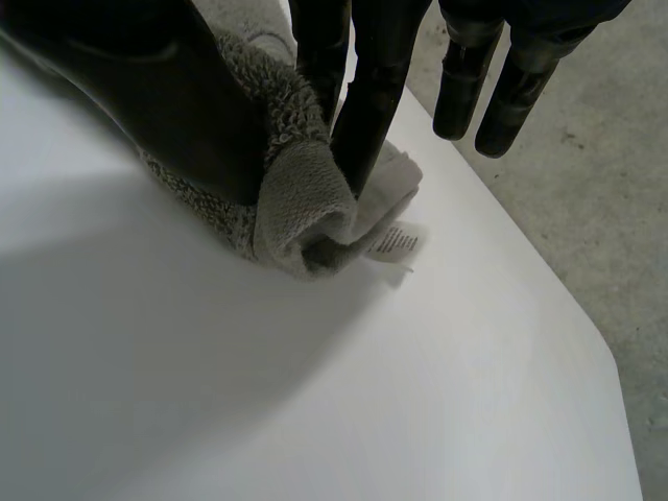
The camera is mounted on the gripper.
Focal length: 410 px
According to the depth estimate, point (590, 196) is 19.0 inches from the camera.
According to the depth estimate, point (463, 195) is 17.3 inches from the camera.
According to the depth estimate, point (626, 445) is 13.1 inches from the camera.
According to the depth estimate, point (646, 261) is 18.4 inches from the camera.
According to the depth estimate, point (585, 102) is 18.3 inches from the camera.
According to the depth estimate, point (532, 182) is 20.0 inches from the camera.
